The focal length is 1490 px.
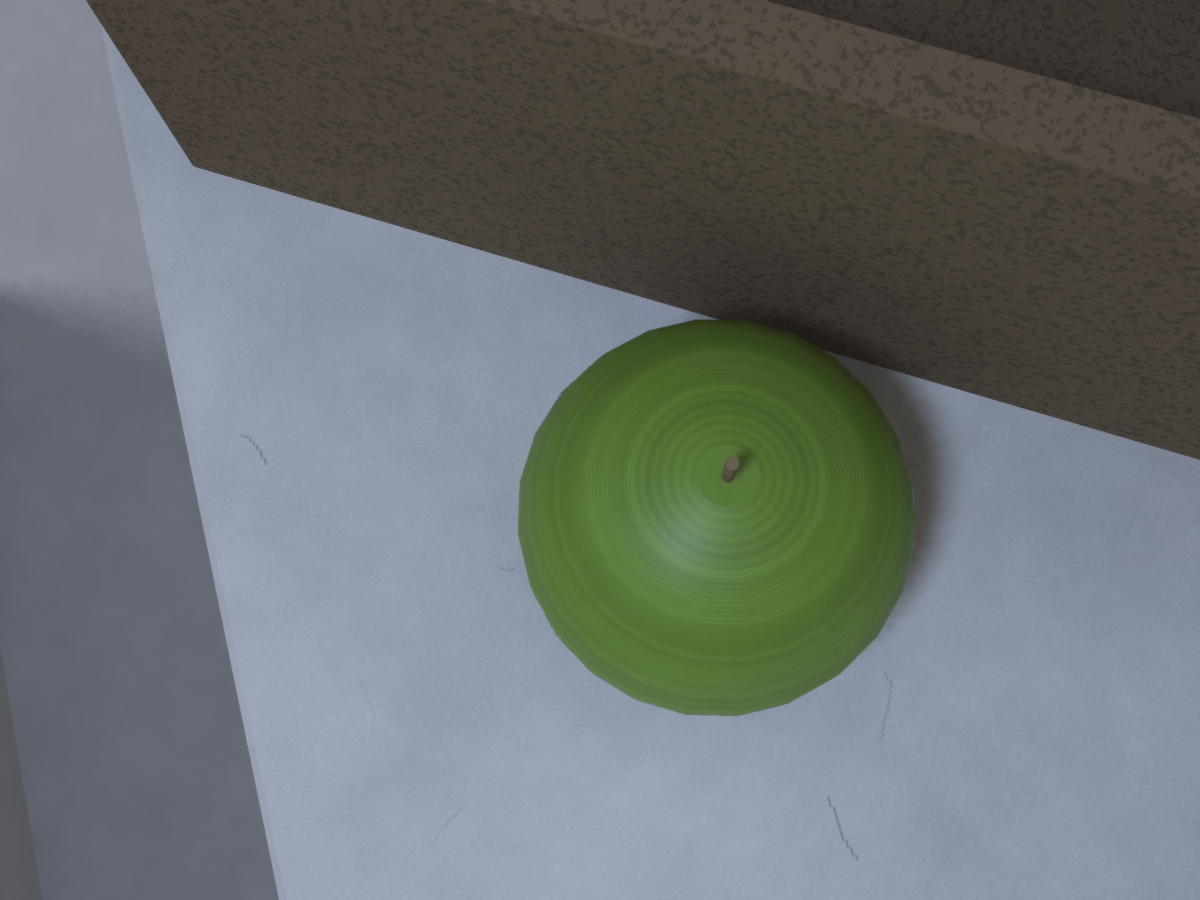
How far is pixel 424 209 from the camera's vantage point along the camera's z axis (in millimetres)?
348

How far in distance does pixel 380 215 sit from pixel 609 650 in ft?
0.440

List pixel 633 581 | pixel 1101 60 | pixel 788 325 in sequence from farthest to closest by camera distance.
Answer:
pixel 1101 60, pixel 788 325, pixel 633 581

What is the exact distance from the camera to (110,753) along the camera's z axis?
1.120 meters

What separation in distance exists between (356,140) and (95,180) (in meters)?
0.994

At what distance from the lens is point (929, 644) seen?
33.9 cm

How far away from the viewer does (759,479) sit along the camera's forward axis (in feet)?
0.892

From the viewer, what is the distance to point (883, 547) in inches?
11.10

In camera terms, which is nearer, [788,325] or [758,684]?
[758,684]

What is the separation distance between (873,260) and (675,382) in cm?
5.0

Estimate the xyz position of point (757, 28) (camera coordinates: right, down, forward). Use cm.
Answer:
(2.6, -6.9, 24.4)

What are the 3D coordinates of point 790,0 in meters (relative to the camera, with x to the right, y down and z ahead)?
(0.048, -0.113, 0.375)

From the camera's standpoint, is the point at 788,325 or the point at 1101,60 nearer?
the point at 788,325

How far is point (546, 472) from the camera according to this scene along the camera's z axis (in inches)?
11.37

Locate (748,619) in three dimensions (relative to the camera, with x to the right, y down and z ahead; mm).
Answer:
(27, 31, 273)

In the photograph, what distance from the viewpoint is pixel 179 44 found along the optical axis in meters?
0.301

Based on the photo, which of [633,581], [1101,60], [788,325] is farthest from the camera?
[1101,60]

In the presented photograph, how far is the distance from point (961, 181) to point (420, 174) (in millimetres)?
126

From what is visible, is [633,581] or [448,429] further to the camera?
[448,429]

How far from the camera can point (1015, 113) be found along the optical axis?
0.240m

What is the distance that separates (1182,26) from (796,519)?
0.190 metres

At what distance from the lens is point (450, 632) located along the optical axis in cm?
34.1

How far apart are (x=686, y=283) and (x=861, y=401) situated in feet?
0.221
